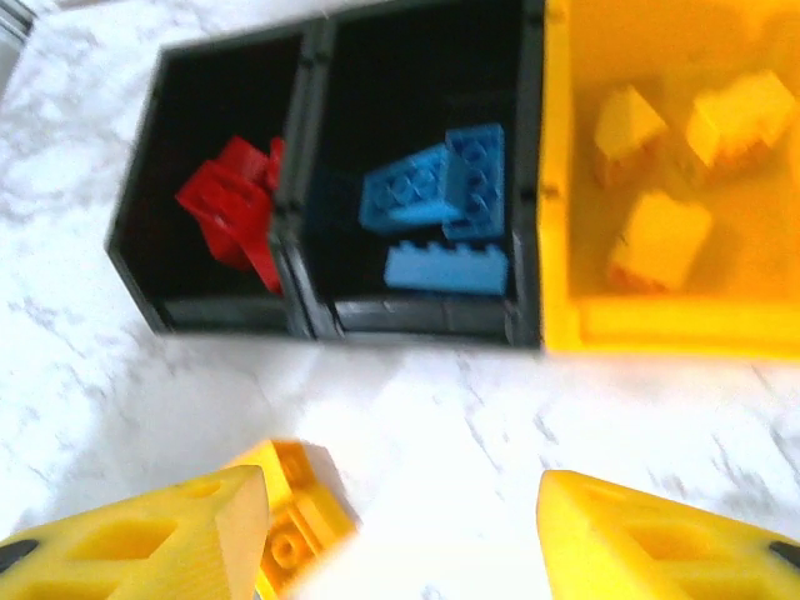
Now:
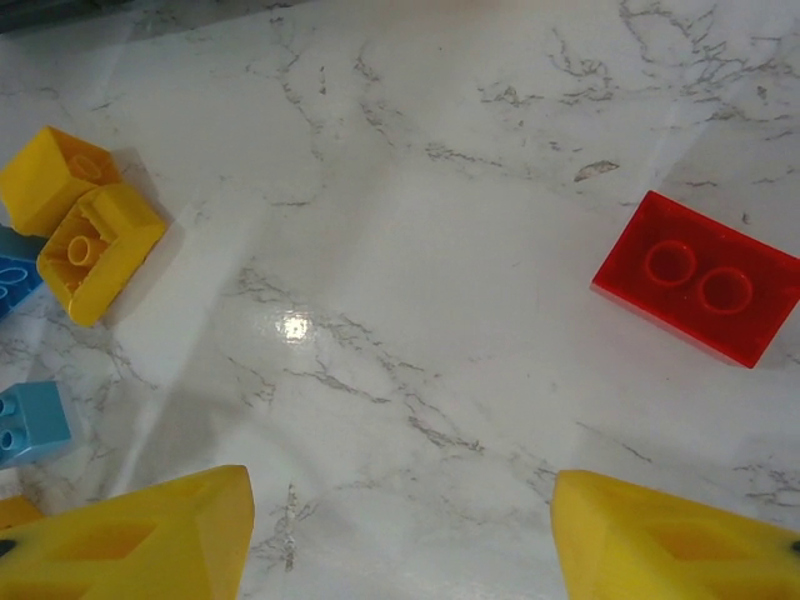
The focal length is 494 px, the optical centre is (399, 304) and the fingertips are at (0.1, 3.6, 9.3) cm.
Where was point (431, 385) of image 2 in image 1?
out of view
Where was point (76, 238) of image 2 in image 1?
[280, 536]
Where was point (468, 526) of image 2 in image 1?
out of view
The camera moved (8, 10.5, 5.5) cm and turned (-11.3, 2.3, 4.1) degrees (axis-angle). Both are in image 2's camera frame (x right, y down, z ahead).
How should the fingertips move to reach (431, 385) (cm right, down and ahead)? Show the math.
In image 1: out of view, so can't triangulate
Estimated depth ≈ 18.3 cm
Right of the camera = (x − centre x) × depth / focal length = (431 − 399) × 18.3 / 494 = 1.2 cm
Down from the camera = (y − centre y) × depth / focal length = (385 − 304) × 18.3 / 494 = 3.0 cm
From the fingertips = (right, down, depth) − fingertips = (1.2, 3.0, 18.3) − (0.1, 3.6, 9.3) = (1.1, -0.6, 9.0) cm
Between the fingers? no
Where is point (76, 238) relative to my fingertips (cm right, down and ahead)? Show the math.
In image 1: (280, 536)
Lens distortion: small
Corrected for the turn = (280, 536) rotated by (11.3, -2.3, -4.1) degrees = (280, 435)
Shift in x = 280 − 76 = 204 px
Pixels from centre = 280 − 399 = -119 px
Depth = (focal length × move right − pixels from centre × move ahead) / shift = (494 × 8 − (-119) × 5.5) / 204 = (3952 − (-654.5)) / 204 = 4606.5 / 204 = 22.6 cm
Right of the camera ≈ -15.0 cm
Down from the camera ≈ -3.0 cm
From the fingertips = (right, down, depth) − fingertips = (-15.0, -3.0, 22.6) − (0.1, 3.6, 9.3) = (-15.1, -6.6, 13.3) cm
Between the fingers? no
